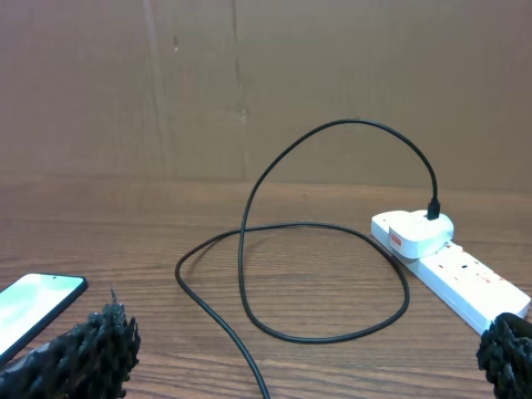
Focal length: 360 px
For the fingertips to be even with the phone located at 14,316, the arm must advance 7in.
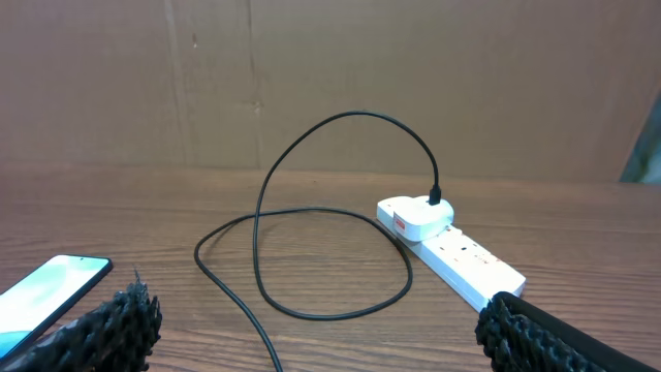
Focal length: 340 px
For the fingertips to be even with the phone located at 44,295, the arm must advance 7in.
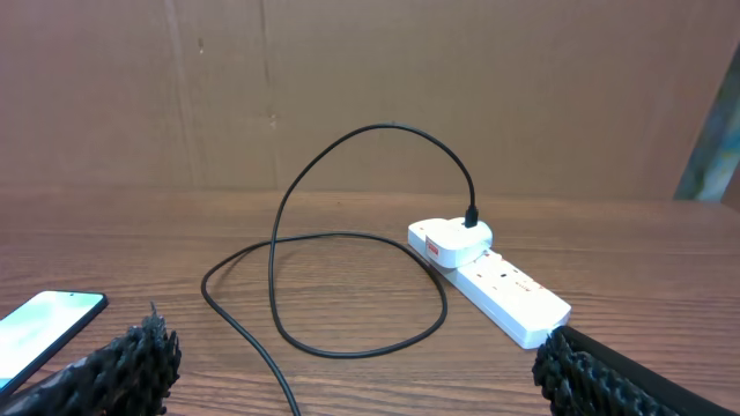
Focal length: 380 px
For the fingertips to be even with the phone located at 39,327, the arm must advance 7in.
